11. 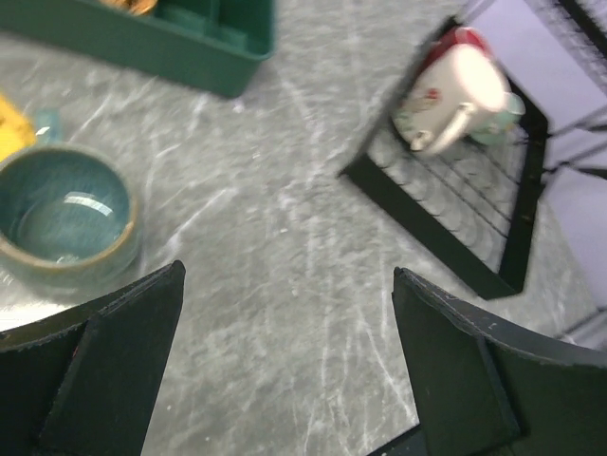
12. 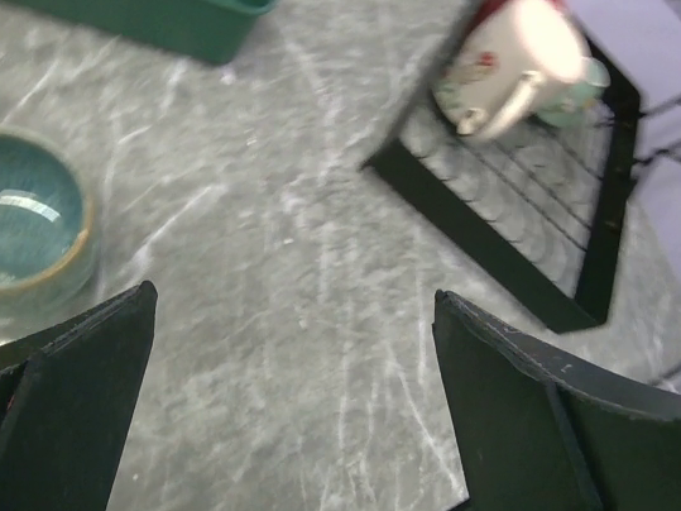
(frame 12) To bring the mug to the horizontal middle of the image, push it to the left.
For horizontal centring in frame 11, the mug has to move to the left.
